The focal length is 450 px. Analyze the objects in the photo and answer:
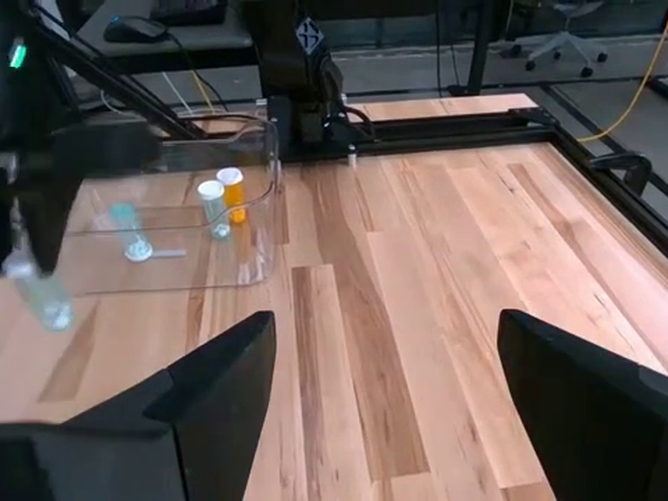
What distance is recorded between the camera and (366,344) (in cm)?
40.6

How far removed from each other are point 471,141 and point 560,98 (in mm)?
2757

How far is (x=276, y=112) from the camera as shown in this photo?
24.46 inches

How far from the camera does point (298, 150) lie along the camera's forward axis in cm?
64.1

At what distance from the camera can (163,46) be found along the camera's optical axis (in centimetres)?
87.6

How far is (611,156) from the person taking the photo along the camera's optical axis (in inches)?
22.96

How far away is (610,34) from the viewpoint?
3.48 m

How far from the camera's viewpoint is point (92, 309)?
448mm

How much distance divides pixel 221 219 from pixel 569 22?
3867 mm

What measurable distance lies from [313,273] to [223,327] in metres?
0.11

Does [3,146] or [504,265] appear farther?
[504,265]

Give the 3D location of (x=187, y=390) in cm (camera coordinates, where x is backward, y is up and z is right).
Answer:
(-6.7, -2.1, -2.2)

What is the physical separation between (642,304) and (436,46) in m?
3.47

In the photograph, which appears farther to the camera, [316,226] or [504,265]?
[316,226]

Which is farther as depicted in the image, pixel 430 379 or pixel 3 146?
pixel 430 379

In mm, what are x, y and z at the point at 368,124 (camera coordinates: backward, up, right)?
(-691, 194, 53)

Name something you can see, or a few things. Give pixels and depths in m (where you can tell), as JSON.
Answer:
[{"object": "clear bin", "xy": [196, 223]}, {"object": "orange bottle", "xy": [230, 194], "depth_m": 0.513}]

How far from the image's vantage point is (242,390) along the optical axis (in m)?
0.08
